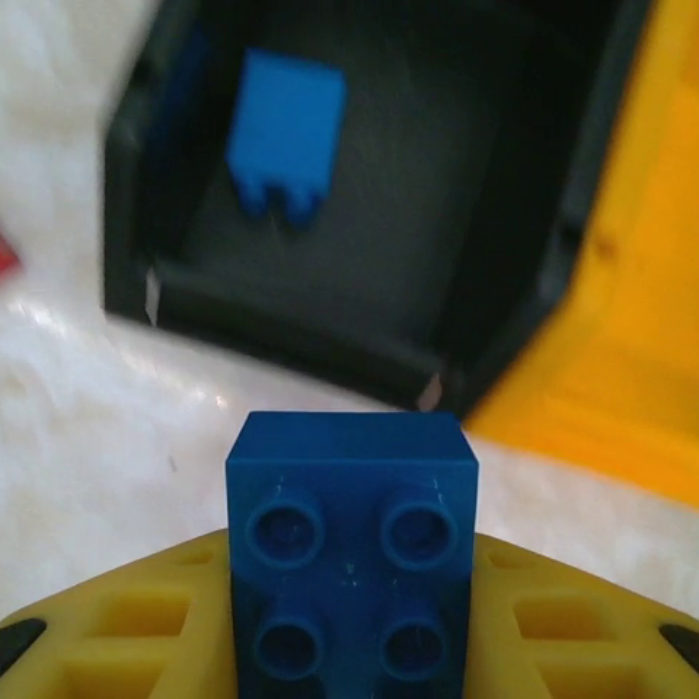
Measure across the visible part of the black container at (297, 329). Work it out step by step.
True size ≈ 11.7 cm
Opposite edges: (125, 90), (586, 221)
Size in the image = sqrt((586 - 125)^2 + (221 - 90)^2) = 479 px
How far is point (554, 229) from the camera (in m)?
0.14
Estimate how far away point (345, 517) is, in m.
0.07
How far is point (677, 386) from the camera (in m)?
0.23
